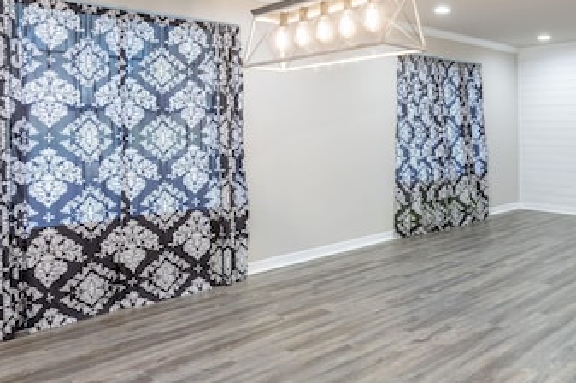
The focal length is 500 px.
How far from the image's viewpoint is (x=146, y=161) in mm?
4561

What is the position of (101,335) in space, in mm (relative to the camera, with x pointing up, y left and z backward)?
(-994, 1274, -4035)

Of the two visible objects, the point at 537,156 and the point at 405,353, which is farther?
the point at 537,156

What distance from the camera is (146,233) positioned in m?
4.60

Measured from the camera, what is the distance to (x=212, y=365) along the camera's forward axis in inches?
135

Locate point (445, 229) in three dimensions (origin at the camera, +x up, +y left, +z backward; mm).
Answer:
(-545, -2243, -6980)

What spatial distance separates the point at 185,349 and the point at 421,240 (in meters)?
3.68

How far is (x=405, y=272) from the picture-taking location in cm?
510

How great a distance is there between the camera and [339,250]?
596 centimetres

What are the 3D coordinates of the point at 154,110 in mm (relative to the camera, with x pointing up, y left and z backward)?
(720, 1114, -4546)

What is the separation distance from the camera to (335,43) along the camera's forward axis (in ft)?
8.45

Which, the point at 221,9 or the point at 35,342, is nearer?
the point at 35,342

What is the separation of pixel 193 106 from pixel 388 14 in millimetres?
2704

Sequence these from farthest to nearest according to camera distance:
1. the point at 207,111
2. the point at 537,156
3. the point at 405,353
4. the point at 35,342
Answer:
1. the point at 537,156
2. the point at 207,111
3. the point at 35,342
4. the point at 405,353

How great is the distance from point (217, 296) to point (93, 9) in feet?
8.53

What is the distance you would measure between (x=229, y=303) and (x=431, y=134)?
149 inches

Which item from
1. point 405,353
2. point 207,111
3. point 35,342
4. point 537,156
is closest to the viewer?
point 405,353

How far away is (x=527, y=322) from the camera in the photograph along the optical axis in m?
3.68

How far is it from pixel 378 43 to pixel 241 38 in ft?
9.76

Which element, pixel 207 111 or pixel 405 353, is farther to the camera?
pixel 207 111

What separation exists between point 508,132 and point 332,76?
4055mm

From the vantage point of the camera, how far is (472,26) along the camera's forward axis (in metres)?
6.37

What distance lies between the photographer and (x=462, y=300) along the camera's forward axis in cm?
422
